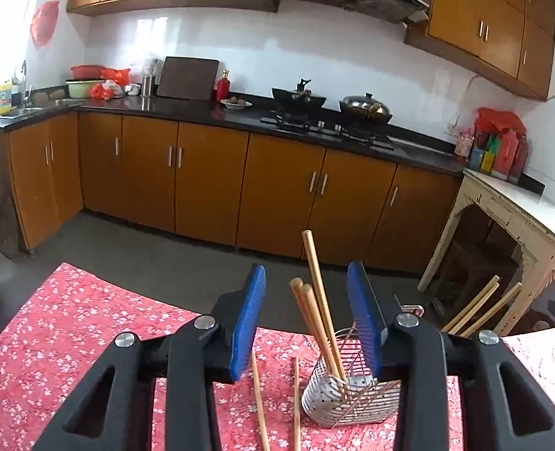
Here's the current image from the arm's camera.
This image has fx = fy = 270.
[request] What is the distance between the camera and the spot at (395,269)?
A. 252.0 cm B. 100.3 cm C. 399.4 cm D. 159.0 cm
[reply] D
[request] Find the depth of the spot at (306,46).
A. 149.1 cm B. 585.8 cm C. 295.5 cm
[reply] A
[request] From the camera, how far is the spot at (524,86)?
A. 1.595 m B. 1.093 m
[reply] B
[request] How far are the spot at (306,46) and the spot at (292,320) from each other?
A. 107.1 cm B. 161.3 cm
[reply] B
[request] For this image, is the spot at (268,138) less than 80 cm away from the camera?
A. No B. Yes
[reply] A
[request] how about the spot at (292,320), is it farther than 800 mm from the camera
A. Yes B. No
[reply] A
